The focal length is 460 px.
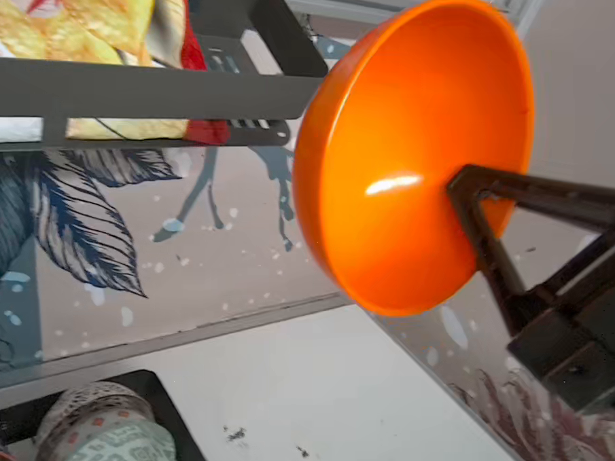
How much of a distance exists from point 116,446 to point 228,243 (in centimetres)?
30.2

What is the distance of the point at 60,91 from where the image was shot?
0.765 feet

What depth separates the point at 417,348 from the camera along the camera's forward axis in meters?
0.838

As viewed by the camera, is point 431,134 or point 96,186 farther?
point 96,186

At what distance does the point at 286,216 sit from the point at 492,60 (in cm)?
47.1

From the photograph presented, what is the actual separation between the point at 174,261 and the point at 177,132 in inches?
12.11

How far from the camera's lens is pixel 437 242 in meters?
0.246

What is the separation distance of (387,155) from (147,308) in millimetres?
447

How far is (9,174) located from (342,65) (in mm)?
360

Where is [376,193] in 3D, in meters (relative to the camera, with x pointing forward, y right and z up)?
(0.242, 0.029, 0.016)

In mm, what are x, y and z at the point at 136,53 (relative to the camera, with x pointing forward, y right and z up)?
(269, -104, 100)

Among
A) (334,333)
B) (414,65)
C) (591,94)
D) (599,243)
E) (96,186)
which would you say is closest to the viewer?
(599,243)

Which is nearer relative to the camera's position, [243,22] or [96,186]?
[243,22]

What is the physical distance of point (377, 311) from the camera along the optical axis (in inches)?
8.29

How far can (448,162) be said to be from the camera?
0.811 ft

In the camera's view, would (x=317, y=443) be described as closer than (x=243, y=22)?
No

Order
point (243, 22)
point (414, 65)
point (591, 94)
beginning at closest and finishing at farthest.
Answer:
point (414, 65) → point (243, 22) → point (591, 94)

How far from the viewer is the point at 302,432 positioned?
0.552m

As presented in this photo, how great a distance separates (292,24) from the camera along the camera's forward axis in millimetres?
385

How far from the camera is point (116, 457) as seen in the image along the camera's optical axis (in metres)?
0.397

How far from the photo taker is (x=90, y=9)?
257 millimetres

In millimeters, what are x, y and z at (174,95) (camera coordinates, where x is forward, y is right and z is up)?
(282, -84, 79)

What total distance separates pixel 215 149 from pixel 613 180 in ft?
1.467
